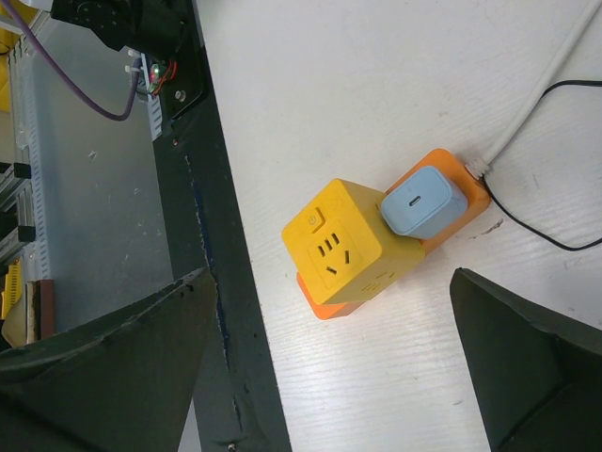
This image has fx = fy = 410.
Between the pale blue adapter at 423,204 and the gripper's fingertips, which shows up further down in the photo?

The gripper's fingertips.

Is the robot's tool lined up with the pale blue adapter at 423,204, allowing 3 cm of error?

No.

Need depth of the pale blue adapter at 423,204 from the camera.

23.4 cm.

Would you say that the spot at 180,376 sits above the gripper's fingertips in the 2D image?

No.

